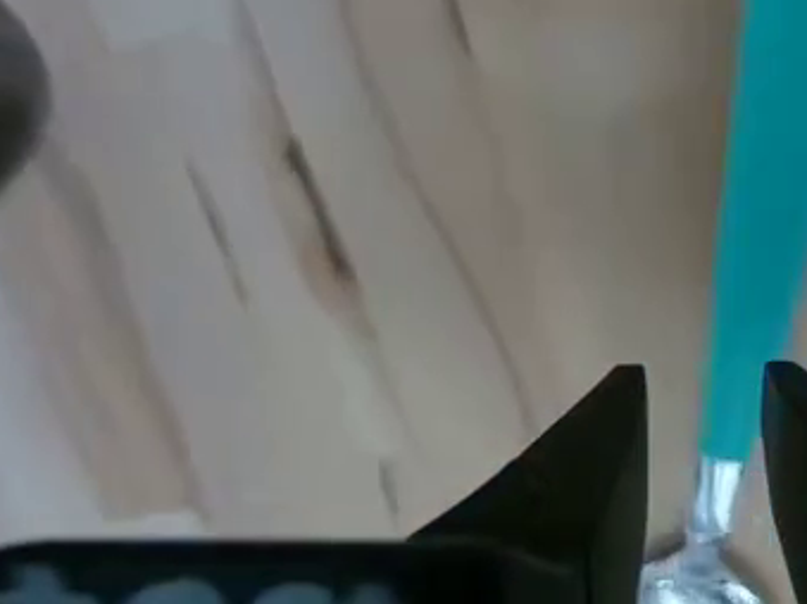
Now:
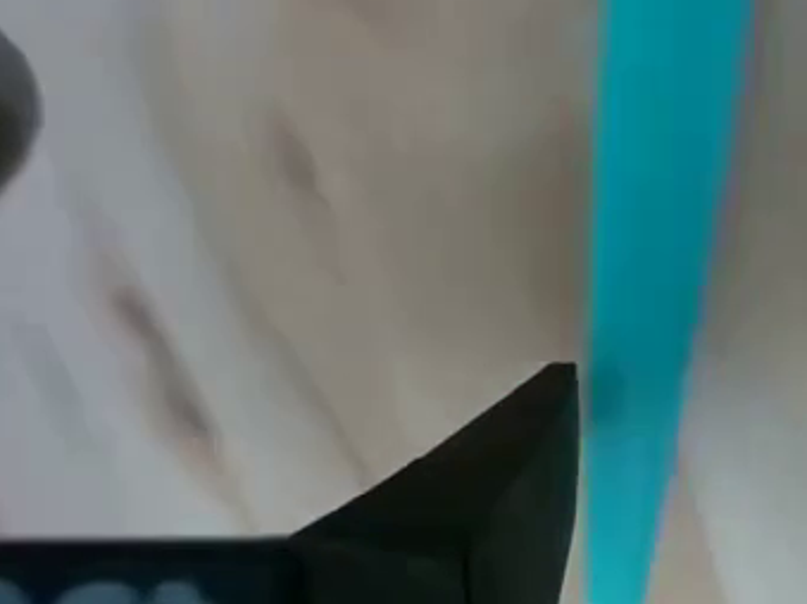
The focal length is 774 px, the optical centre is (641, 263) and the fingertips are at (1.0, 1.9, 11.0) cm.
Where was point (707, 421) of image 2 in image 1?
out of view
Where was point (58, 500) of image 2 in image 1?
[210, 343]
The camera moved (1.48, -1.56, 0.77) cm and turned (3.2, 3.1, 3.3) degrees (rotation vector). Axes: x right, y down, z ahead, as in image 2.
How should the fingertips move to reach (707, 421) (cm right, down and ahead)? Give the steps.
Match in image 1: out of view, so can't triangulate
Depth ≈ 13.4 cm
Right of the camera = (x - centre x) * depth / focal length = (707 - 641) * 13.4 / 774 = 1.1 cm
Down from the camera = (y - centre y) * depth / focal length = (421 - 263) * 13.4 / 774 = 2.7 cm
From the fingertips = (right, down, depth) - fingertips = (1.1, 2.7, 13.4) - (1.0, 1.9, 11.0) = (0.1, 0.8, 2.4) cm
Between the fingers? no
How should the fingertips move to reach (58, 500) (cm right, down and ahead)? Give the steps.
Match in image 1: (210, 343)
Lens distortion: small
Without the rotation = (210, 343) rotated by (-3.2, -3.1, -3.3) degrees = (156, 417)
Shift in x = 156 - 58 = 98 px
Pixels from centre = 156 - 641 = -485 px
Depth = (focal length * move right - pixels from centre * move ahead) / shift = (774 * 1.48 - (-485) * 0.77) / 98 = (1145.52 - (-373.45)) / 98 = 1518.97 / 98 = 15.5 cm
Right of the camera ≈ -11.9 cm
Down from the camera ≈ 4.8 cm
From the fingertips = (right, down, depth) - fingertips = (-11.9, 4.8, 15.5) - (1.0, 1.9, 11.0) = (-12.9, 2.9, 4.5) cm
Between the fingers? no
